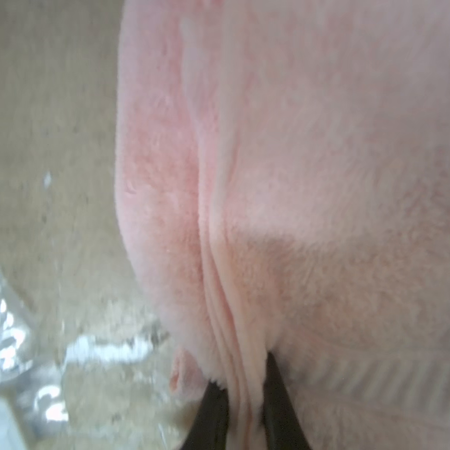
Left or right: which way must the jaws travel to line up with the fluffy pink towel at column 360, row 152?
right
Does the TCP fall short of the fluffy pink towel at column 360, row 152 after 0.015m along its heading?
yes
